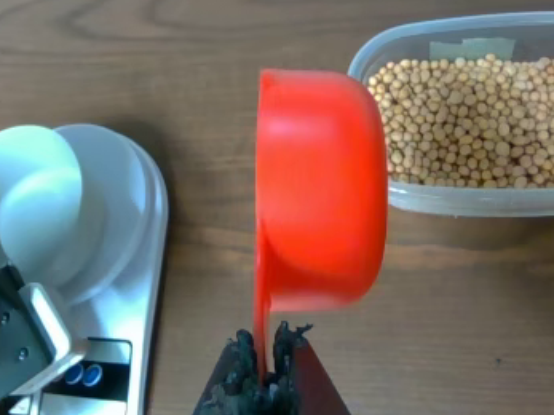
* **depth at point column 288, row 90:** 0.105 m.
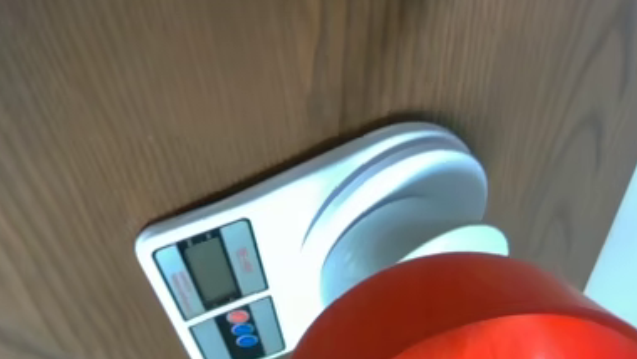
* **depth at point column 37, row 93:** 0.219 m.
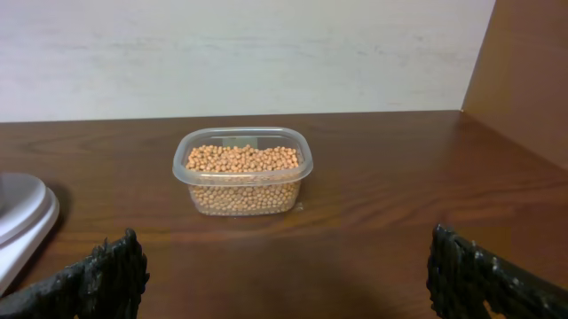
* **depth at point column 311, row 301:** 0.257 m.
